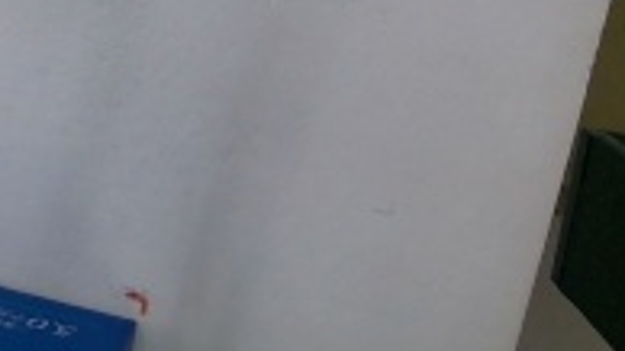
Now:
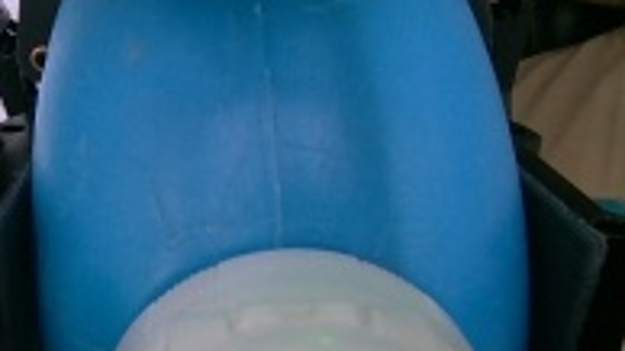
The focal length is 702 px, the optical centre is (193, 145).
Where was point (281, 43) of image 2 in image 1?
out of view
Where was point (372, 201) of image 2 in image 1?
out of view
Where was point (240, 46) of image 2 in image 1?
out of view
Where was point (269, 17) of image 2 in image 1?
out of view
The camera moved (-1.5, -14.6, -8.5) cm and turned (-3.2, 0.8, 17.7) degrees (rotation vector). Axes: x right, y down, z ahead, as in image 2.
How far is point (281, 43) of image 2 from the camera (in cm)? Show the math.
Match in image 1: out of view, so can't triangulate
Depth by eye ≈ 8.0 cm
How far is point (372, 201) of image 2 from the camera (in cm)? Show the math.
Match in image 1: out of view, so can't triangulate
Depth by eye ≈ 7.5 cm
